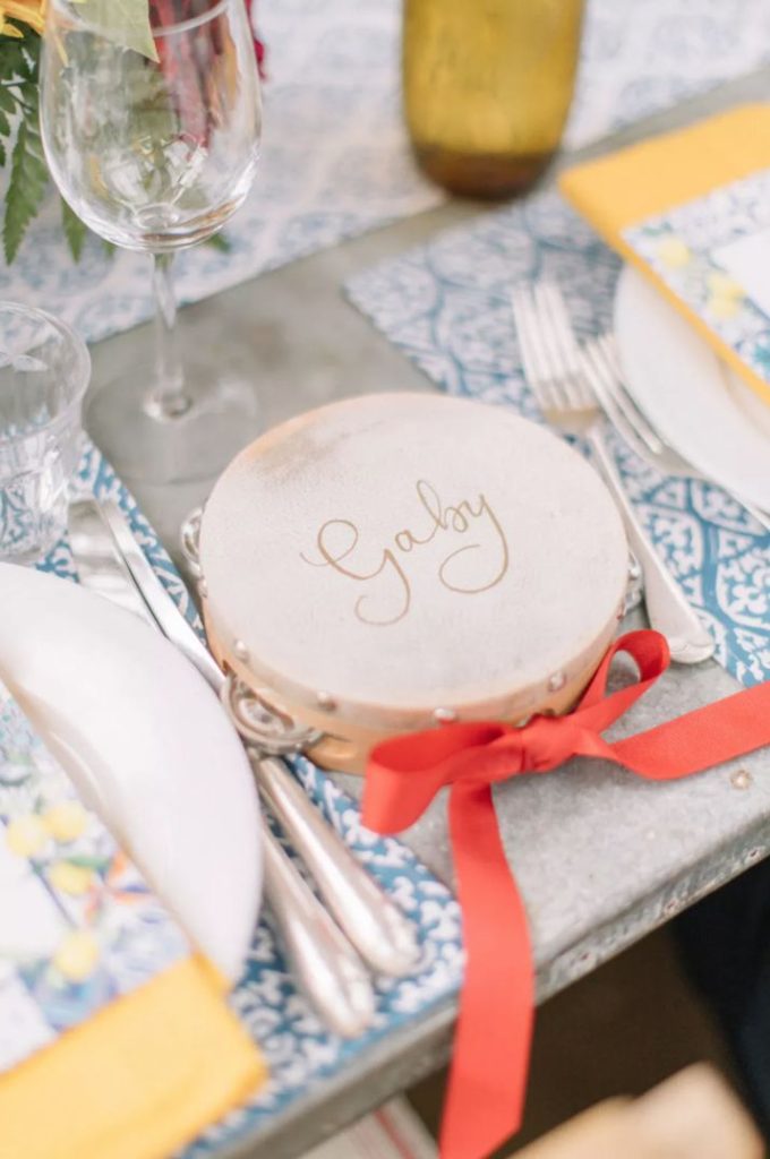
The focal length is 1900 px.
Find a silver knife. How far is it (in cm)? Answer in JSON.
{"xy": [282, 880], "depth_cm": 63.3}
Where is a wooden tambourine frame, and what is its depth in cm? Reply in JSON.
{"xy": [370, 719], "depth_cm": 65.4}
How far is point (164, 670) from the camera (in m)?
0.664
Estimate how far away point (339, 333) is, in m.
0.876
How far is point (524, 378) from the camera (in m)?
0.852
